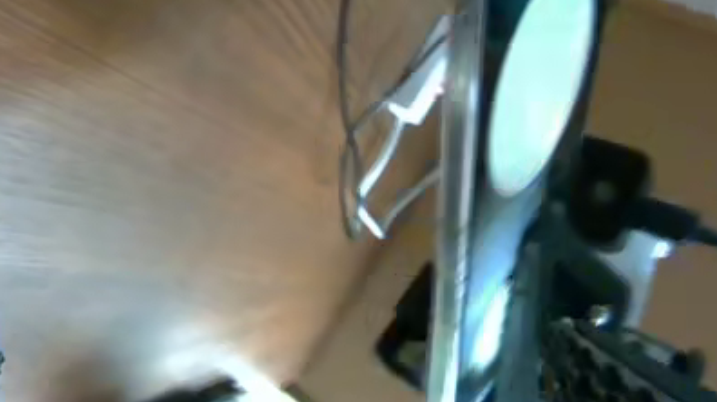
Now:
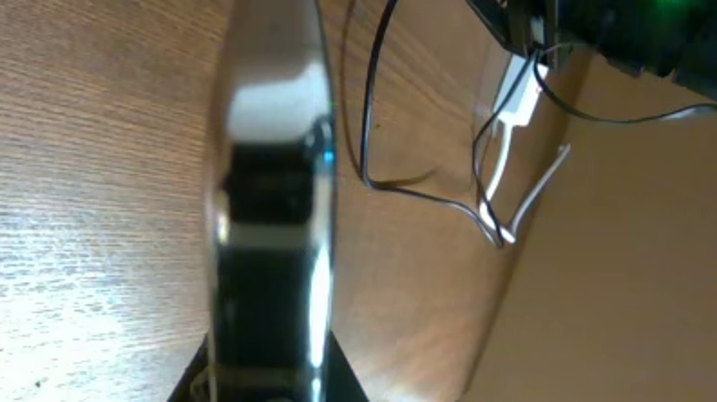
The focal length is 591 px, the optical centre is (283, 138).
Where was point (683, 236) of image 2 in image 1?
hidden
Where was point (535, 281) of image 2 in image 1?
[393, 279]
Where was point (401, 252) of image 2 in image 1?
[265, 220]
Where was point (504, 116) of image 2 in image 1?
[395, 109]
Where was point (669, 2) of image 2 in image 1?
moved
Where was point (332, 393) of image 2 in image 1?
on the gripper
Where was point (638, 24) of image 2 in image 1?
moved
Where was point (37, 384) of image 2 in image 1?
out of view
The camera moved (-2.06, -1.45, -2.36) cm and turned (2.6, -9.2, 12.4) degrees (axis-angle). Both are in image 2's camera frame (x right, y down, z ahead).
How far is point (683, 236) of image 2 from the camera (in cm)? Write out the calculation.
Match in image 1: hidden, so can't triangulate
Depth by eye: about 76.8 cm
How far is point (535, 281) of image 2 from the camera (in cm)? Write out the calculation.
Match in image 1: (393, 279)
Lens distortion: small
With the camera's turn undone = (393, 279) rotated by (-2.6, 9.2, -12.4) degrees = (529, 276)
Shift in x = 529 - 535 = -6 px, too small to triangulate
Depth by eye: about 85.8 cm
